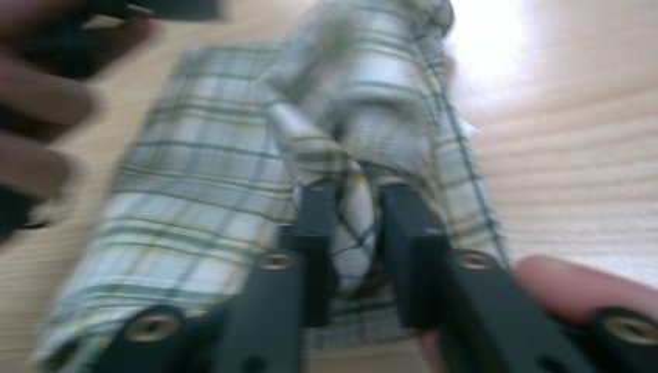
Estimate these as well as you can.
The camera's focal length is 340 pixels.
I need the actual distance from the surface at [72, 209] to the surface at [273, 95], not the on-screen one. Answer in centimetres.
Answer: Just about 19.4cm.
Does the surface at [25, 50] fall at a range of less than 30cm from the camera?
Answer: yes
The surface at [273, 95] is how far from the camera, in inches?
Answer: I'd say 4.9in.
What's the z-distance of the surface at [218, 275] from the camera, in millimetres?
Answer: About 135mm from the camera.
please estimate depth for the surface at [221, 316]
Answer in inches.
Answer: Approximately 2.5in.
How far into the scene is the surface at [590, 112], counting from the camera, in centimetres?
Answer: Around 13.6cm.
